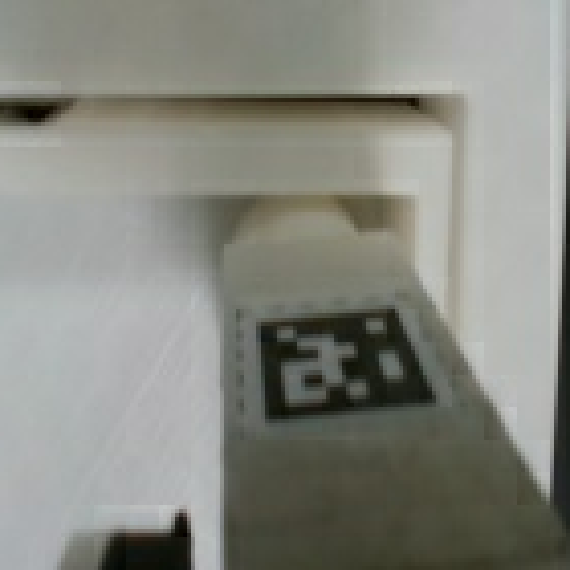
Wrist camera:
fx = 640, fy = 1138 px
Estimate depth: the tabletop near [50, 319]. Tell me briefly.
Roughly 0.136 meters from the viewpoint.
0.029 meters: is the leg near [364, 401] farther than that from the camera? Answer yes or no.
yes
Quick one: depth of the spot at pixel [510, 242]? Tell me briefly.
The spot at pixel [510, 242] sits about 0.118 meters away.
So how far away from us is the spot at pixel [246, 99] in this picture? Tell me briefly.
0.115 meters from the camera.
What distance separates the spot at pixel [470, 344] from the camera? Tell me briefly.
Depth: 0.120 meters.
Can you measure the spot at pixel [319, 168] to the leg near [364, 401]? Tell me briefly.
Straight line: 0.046 meters.
